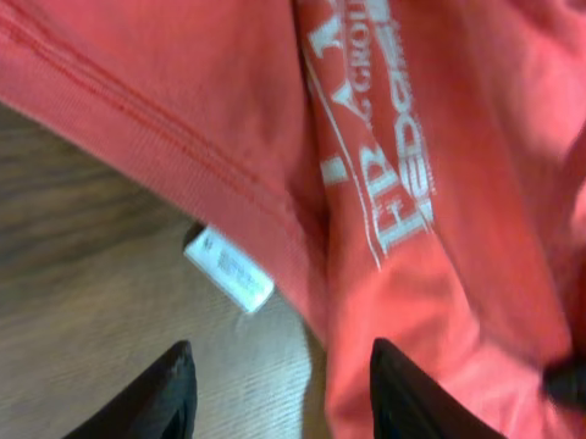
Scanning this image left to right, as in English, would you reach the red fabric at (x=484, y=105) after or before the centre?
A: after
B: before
A: after
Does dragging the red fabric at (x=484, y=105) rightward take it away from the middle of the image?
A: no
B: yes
B: yes
